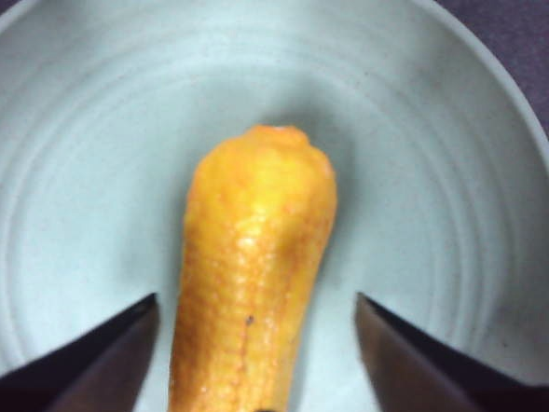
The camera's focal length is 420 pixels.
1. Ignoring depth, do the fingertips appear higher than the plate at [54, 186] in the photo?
no
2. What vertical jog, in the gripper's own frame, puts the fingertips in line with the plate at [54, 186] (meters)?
up 0.032 meters
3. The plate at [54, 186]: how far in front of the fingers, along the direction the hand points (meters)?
about 0.022 meters
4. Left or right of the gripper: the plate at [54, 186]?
left
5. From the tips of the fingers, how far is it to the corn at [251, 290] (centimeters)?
about 2.4 centimeters
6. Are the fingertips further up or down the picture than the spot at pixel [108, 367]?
up
